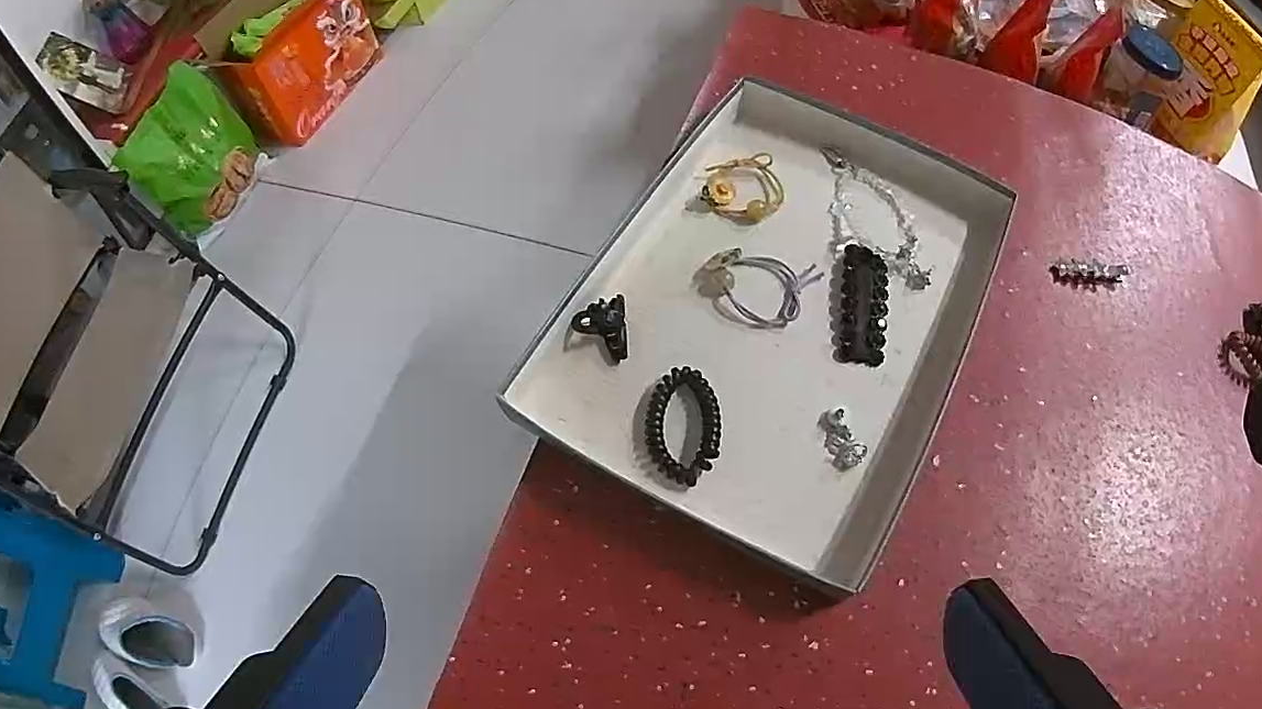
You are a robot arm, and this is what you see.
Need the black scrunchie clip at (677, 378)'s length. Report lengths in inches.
2.6 inches
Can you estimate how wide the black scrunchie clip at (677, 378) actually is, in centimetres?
4.1 centimetres
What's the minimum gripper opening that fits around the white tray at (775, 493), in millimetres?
217 millimetres
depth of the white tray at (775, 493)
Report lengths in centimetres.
35.4 centimetres
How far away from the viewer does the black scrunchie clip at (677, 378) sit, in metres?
0.373 metres
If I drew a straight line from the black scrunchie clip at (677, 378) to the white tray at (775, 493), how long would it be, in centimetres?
8.2 centimetres
